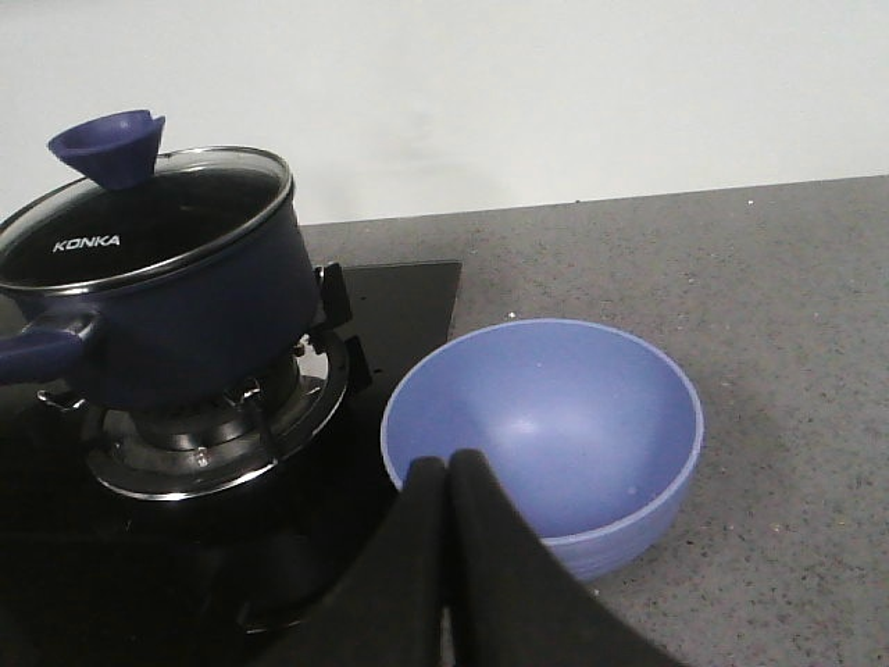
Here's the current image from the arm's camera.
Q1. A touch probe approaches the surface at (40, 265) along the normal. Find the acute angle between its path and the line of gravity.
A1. 9 deg.

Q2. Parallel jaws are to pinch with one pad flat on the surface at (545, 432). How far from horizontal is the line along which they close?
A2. 52 deg.

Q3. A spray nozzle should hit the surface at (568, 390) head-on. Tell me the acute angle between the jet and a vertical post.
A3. 60 deg.

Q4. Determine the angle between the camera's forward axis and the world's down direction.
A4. 54 deg.

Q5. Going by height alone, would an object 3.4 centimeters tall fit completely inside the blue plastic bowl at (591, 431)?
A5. Yes.

